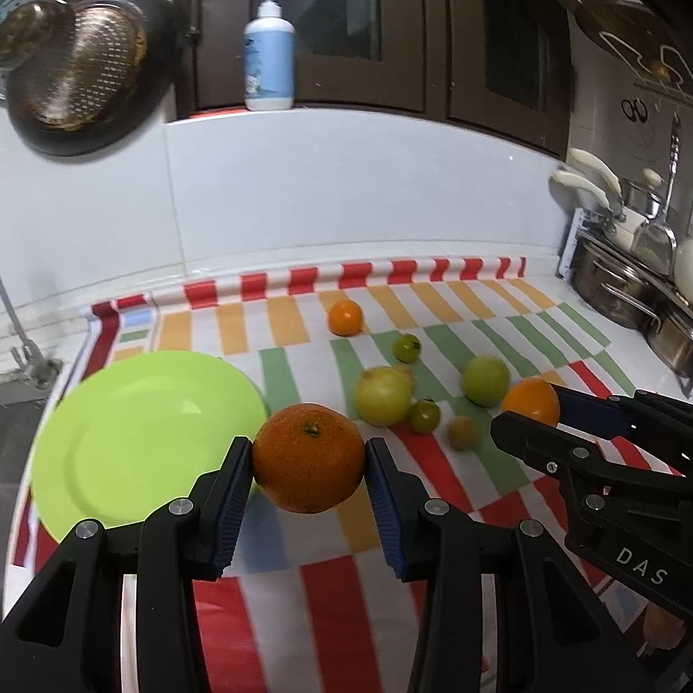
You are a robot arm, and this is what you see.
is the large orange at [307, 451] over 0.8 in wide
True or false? true
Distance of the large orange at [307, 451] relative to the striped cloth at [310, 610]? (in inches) 5.3
